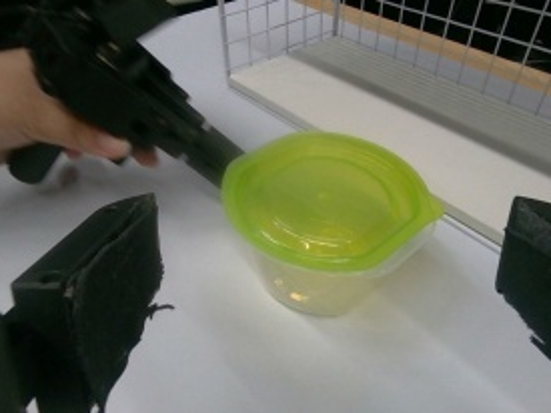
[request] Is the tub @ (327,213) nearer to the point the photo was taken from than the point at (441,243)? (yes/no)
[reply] Yes
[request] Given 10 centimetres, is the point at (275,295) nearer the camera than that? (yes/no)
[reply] No
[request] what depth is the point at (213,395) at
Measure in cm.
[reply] 21.3 centimetres
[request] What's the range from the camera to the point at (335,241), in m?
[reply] 0.205 metres
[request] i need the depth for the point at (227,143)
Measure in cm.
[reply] 27.8 centimetres
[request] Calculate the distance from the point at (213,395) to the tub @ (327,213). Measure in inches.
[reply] 4.2 inches
